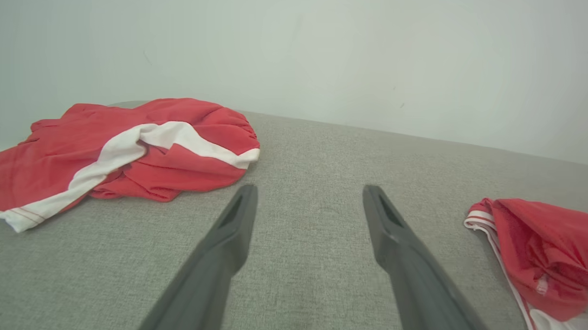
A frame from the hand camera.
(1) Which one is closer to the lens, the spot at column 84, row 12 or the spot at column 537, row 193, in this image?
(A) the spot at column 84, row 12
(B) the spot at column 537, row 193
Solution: (B)
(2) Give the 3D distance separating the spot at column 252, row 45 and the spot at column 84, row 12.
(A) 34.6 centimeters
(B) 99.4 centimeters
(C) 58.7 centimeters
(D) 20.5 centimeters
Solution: (A)
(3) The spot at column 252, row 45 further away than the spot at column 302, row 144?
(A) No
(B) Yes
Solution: (B)
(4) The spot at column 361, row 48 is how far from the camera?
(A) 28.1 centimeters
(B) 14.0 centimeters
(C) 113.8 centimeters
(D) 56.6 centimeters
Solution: (D)
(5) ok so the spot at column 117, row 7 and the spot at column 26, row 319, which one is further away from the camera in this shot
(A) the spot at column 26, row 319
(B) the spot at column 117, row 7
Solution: (B)
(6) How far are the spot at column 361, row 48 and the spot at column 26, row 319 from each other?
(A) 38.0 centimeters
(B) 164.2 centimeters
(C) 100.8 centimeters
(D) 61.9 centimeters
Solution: (D)
